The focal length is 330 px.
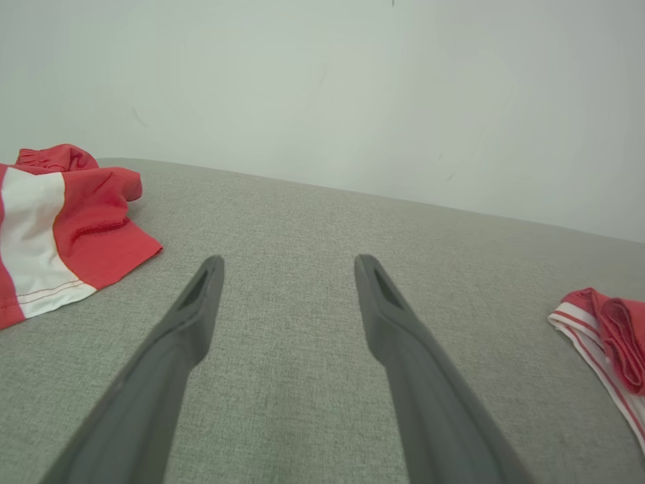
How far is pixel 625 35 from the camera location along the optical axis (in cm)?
53.9

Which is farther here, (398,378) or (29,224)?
(29,224)

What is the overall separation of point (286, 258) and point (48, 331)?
0.178 meters

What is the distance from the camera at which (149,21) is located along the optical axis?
0.491 meters

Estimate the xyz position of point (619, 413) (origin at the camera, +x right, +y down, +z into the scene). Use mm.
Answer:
(195, 112, 217)

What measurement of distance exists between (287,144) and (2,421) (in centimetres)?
54.2

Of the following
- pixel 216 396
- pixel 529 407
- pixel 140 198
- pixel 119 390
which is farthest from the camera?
pixel 140 198

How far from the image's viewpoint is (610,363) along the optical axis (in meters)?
0.246

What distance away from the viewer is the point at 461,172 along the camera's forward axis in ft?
2.088

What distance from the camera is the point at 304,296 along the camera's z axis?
24.4cm

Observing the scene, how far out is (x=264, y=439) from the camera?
16.0 centimetres

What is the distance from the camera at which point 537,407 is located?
208 mm

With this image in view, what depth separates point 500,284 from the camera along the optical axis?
1.015 feet

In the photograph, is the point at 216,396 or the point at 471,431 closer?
the point at 471,431

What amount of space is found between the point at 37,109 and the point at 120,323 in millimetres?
607

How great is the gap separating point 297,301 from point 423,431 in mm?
181

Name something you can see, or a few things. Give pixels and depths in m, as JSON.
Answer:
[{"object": "folded garment", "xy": [641, 350], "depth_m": 0.222}, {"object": "crumpled garment", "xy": [10, 236], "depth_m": 0.187}]

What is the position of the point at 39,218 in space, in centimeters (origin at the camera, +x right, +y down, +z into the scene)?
(-19.7, -1.7, 20.1)
